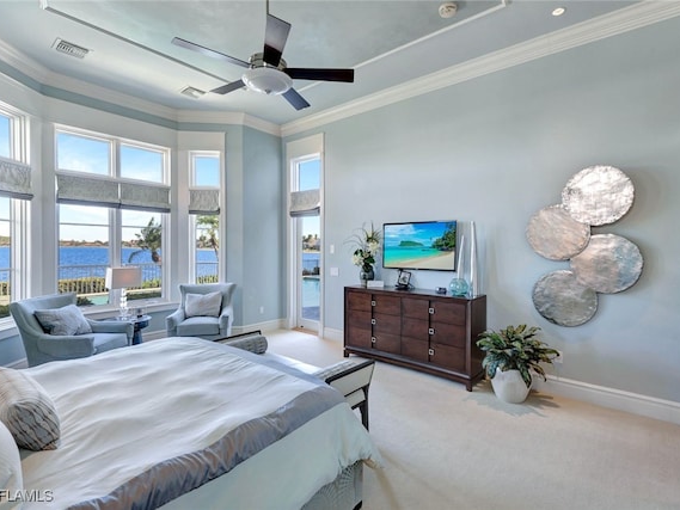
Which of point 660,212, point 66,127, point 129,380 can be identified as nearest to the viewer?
point 129,380

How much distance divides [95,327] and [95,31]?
3.03 m

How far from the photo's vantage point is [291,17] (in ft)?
10.0

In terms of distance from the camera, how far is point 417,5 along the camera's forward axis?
9.39ft

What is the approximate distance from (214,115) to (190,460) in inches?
210

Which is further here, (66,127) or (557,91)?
(66,127)

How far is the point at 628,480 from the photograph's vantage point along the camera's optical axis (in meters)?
2.04

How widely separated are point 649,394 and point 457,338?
5.31ft

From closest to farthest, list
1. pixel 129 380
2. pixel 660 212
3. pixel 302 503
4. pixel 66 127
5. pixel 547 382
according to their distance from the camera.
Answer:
pixel 302 503 < pixel 129 380 < pixel 660 212 < pixel 547 382 < pixel 66 127

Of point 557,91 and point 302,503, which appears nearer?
point 302,503

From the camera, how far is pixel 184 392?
5.76ft

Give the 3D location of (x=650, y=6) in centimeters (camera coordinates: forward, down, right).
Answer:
(274, -207, 260)

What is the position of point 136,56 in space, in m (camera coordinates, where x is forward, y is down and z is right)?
(3.87, -2.20, -2.24)

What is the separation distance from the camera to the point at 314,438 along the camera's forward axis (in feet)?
5.14

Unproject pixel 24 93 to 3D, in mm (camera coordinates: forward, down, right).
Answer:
(4003, -1829, -3565)

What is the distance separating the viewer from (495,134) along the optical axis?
3.66 meters

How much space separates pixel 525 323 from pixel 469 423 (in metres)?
1.29

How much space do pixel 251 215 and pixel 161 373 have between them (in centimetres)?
388

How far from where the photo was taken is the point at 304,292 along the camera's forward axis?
19.7ft

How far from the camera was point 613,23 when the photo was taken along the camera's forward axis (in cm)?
293

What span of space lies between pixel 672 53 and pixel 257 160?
5098mm

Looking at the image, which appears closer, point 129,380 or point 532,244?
point 129,380

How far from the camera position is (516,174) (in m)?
3.51
